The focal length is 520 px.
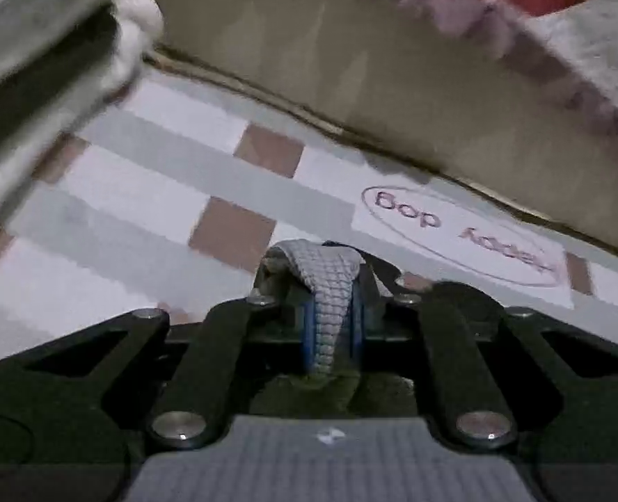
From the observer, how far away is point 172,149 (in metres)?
0.522

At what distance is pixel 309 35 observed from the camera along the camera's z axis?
1.846 feet

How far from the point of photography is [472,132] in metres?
0.599

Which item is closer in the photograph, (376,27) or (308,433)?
(308,433)

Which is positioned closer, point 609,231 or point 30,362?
point 30,362

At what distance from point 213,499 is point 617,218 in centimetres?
72.7

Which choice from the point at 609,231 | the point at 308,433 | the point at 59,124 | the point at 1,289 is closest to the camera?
the point at 308,433

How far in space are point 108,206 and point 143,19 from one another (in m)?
0.231

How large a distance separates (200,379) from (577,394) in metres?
0.056

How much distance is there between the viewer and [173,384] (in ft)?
0.249

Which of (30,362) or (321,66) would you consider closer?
(30,362)

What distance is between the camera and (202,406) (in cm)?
7.0

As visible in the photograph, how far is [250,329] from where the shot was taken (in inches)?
3.88

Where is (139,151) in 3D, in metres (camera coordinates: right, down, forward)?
(-0.174, -0.098, 0.504)

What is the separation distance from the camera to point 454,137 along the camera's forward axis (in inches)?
24.01

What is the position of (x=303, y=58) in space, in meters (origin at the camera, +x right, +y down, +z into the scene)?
(-0.007, -0.228, 0.585)

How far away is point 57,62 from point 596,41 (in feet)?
1.791

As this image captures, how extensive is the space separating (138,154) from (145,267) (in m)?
0.137

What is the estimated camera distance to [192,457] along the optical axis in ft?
0.198

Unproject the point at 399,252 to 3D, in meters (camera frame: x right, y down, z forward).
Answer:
(0.094, 0.002, 0.537)

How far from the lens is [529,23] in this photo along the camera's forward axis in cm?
45.3

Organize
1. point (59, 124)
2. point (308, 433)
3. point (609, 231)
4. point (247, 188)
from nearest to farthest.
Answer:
1. point (308, 433)
2. point (59, 124)
3. point (247, 188)
4. point (609, 231)

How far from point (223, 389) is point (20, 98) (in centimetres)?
39.4
